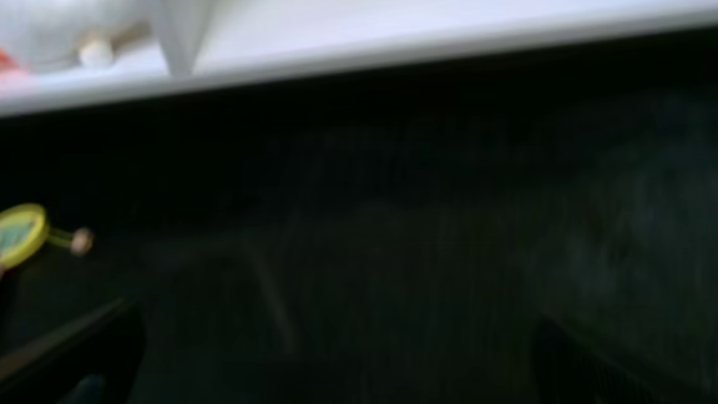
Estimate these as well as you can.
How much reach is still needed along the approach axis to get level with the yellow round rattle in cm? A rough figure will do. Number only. 15
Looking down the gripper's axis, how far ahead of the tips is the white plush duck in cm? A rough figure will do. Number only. 21
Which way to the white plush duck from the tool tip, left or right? left
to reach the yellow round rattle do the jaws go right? nope
